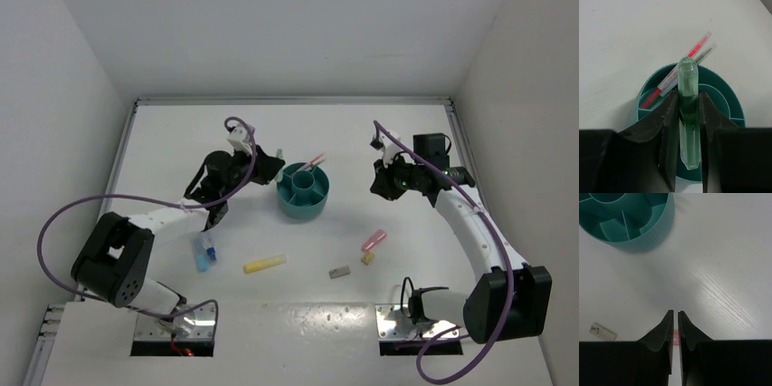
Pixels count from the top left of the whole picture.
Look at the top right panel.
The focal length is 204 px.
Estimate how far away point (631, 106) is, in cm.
31.0
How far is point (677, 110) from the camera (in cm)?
11.8
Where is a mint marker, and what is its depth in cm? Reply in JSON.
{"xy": [688, 77], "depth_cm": 13.3}
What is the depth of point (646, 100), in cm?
25.6
